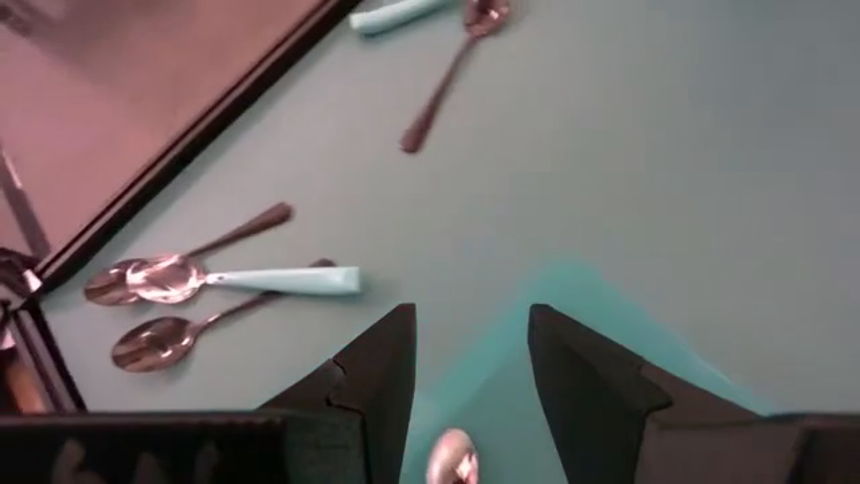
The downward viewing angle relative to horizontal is 65 deg.
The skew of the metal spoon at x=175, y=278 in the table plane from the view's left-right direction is 1 deg.
